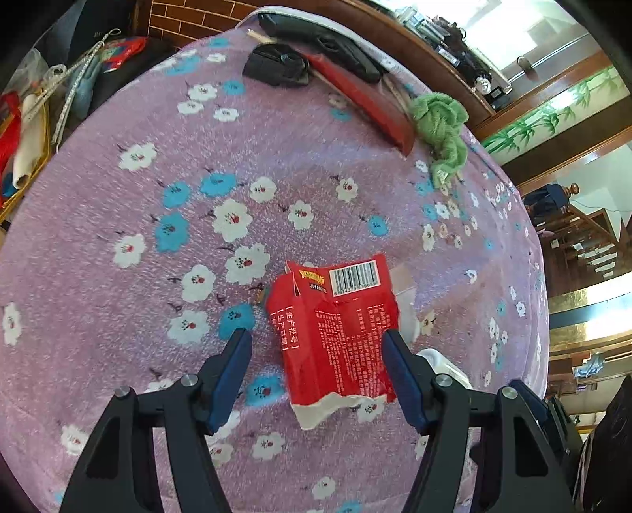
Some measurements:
From the camera, how far is the torn red carton at [336, 332]? Answer in centimeters. Number only.
13.1

Quick sanity check: point [326, 451] more than 22 cm out from the camera?
Nope

Is point [421, 244] further away from the camera than point [143, 389]?
Yep

